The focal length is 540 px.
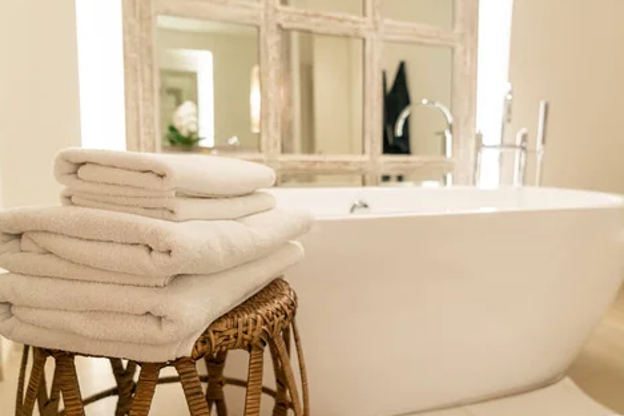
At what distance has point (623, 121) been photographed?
308cm

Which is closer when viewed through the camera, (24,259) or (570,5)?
(24,259)

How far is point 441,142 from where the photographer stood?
2859 mm

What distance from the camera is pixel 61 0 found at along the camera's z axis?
2.03 metres

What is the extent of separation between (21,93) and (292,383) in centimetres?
174

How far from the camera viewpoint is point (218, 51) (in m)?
2.34

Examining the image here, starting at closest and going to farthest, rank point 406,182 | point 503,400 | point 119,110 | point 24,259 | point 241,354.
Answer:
point 24,259
point 241,354
point 503,400
point 119,110
point 406,182

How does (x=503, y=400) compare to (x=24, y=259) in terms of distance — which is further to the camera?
(x=503, y=400)

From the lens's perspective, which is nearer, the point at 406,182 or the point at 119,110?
the point at 119,110

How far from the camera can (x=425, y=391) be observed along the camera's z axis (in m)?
1.47

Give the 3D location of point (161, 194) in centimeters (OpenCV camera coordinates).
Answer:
(-18, -2, 66)

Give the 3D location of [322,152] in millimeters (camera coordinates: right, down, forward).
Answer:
(52, -265, 2548)

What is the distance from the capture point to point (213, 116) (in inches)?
92.3

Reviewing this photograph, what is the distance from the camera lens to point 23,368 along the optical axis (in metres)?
0.78

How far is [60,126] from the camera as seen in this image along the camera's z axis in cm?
205

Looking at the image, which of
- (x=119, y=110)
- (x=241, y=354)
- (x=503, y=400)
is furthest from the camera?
(x=119, y=110)

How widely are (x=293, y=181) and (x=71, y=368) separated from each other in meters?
1.88

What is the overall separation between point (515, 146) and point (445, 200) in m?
0.45

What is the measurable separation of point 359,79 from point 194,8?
2.71ft

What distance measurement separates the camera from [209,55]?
91.4 inches

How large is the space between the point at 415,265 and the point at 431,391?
1.33 feet

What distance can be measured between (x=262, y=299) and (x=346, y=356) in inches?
24.5

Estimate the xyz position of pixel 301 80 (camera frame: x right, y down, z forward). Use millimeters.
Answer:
(-48, -591, 2494)
